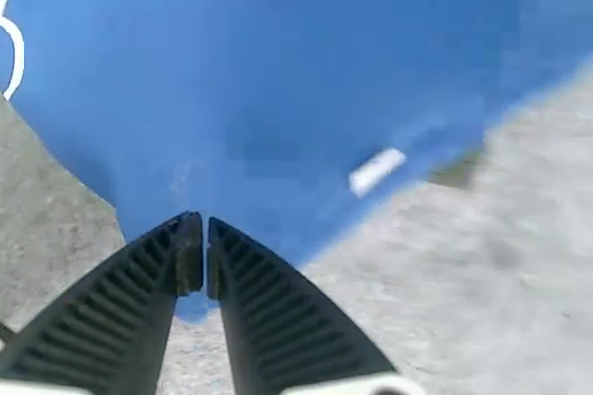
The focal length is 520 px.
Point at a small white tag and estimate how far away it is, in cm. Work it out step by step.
Location: (377, 168)
Opposite edges: (351, 189), (398, 151)
Size in the image = √((398 − 351)² + (189 − 151)²) = 60 px
Real size ≈ 1.6 cm
Distance from the camera = focal length × real size ÷ size in the image = 520 × 1.6 ÷ 60 = 13.9 cm
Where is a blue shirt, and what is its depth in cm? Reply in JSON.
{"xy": [260, 17], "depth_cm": 13.6}
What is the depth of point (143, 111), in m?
0.15
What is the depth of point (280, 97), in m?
0.14
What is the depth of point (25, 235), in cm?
23.8
